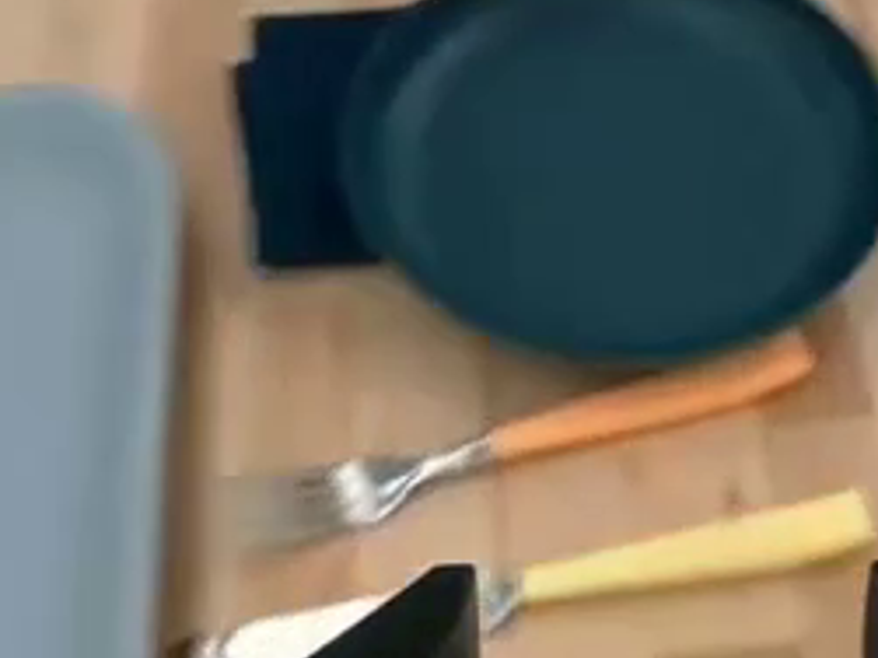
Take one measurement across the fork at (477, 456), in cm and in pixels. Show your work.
Actual span ~ 19.2 cm
Edge pixels: (247, 518), (808, 368)
Span in pixels = sqrt((808 - 247)**2 + (518 - 368)**2) = 581 px
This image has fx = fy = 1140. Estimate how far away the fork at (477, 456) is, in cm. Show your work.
Distance from the camera = focal length * actual span / span in pixels = 1140 * 19.2 / 581 = 37.7 cm
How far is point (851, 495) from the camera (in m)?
0.35
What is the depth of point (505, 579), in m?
0.35
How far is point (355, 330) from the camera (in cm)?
40.3
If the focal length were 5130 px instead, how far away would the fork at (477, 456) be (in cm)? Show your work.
Distance from the camera = focal length * actual span / span in pixels = 5130 * 19.2 / 581 = 169.5 cm
